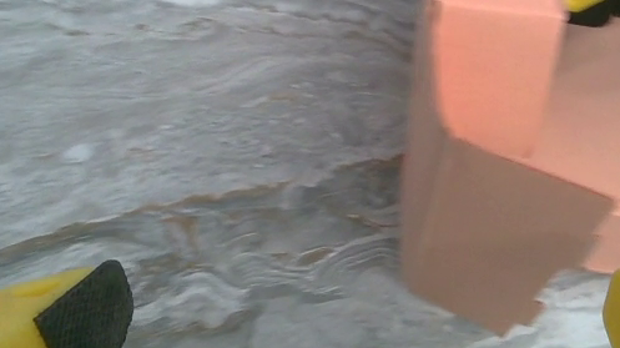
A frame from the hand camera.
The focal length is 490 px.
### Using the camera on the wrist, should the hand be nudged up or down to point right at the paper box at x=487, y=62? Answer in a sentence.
Nudge it up.

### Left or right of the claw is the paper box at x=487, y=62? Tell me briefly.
The paper box at x=487, y=62? right.

